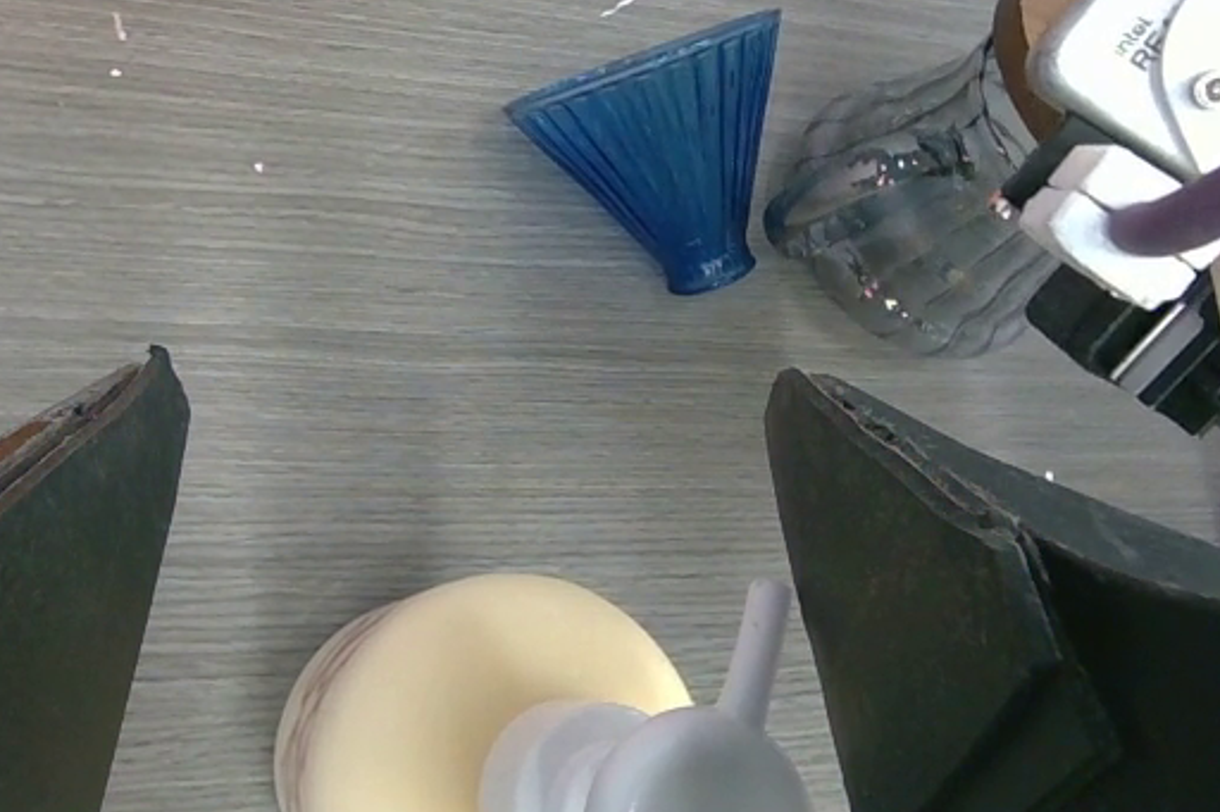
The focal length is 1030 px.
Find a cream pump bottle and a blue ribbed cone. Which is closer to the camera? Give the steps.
Cream pump bottle: at (482, 698), depth ≈ 18.3 cm
Blue ribbed cone: at (661, 139), depth ≈ 32.8 cm
Comparison: 18.3 < 32.8
Closer to the camera: cream pump bottle
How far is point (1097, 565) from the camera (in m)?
0.08
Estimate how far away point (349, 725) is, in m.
0.19
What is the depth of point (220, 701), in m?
0.28
